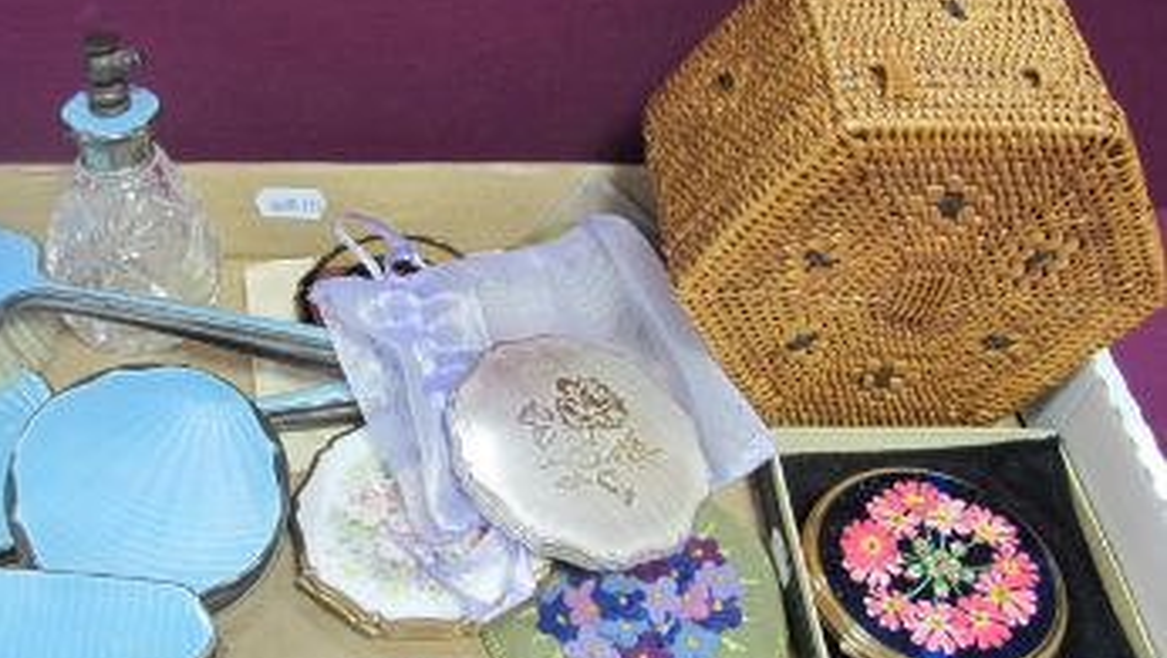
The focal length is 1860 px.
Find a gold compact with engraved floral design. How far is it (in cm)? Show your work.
Position in the image: (578, 453)
Edges: (463, 382), (689, 521)
Size in pixels = √((689 - 463)² + (521 - 382)²) = 265 px
Real size ≈ 8.5 cm
Depth = focal length · real size / size in pixels = 1860 · 8.5 / 265 = 59.7 cm
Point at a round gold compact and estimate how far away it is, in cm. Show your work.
Position in the image: (932, 582)
Edges: (811, 514), (1057, 649)
Size in pixels = √((1057 - 811)² + (649 - 514)²) = 281 px
Real size ≈ 9.0 cm
Depth = focal length · real size / size in pixels = 1860 · 9.0 / 281 = 59.6 cm
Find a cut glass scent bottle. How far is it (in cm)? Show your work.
Position in the image: (126, 204)
Edges: (99, 35), (150, 352)
Size in pixels = √((150 - 99)² + (352 - 35)²) = 321 px
Real size ≈ 11.4 cm
Depth = focal length · real size / size in pixels = 1860 · 11.4 / 321 = 66.1 cm
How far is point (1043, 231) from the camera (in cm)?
56.1
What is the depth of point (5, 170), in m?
0.687
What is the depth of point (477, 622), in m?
0.595
